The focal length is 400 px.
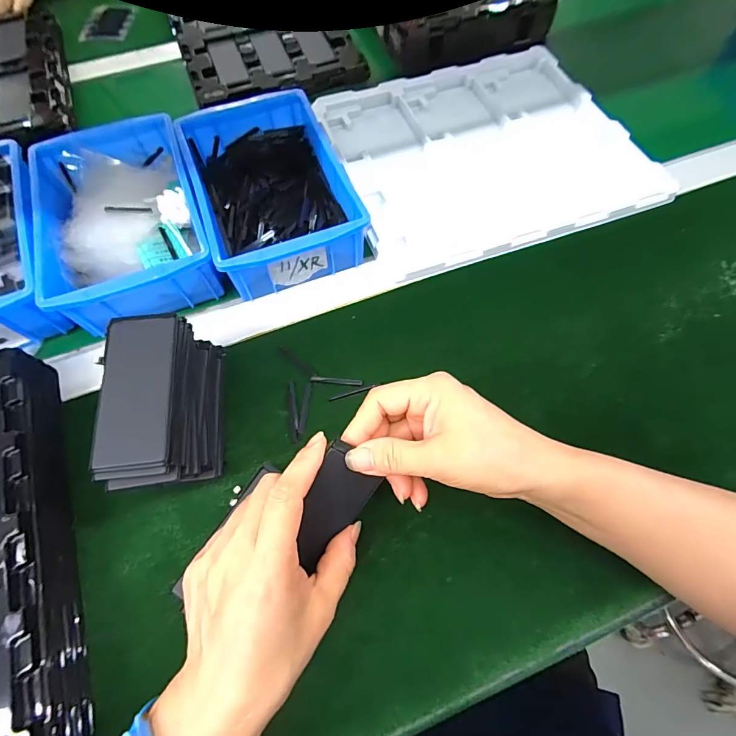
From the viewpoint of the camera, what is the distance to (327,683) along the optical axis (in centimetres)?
24.7

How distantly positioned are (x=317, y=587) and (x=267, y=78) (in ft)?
1.86

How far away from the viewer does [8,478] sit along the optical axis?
10.30 inches

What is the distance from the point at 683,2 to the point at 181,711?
992 millimetres

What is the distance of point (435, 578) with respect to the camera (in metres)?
0.28

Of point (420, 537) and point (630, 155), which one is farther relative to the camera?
point (630, 155)

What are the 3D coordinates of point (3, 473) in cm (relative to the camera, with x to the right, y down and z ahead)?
(-24.2, 7.0, 26.3)

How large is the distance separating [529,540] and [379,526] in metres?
0.11

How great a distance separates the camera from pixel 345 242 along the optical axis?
0.34 m

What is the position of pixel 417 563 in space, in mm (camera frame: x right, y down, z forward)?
(34, 137, 278)

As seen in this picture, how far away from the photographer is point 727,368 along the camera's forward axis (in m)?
0.34

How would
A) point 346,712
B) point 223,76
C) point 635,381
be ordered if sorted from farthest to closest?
point 223,76
point 635,381
point 346,712

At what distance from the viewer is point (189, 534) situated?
0.951ft

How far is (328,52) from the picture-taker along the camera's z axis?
1.721 feet

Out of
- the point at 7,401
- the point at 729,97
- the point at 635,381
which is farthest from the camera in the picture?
the point at 729,97

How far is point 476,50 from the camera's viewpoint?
1.713 ft

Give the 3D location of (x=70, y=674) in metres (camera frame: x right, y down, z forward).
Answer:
(-0.180, 0.186, 0.241)

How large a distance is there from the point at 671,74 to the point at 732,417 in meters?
0.63

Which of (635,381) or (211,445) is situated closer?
(211,445)

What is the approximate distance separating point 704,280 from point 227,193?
1.544ft

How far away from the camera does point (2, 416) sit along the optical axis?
28.3cm

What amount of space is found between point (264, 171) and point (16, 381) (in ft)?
0.93

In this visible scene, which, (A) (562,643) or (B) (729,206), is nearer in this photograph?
(A) (562,643)
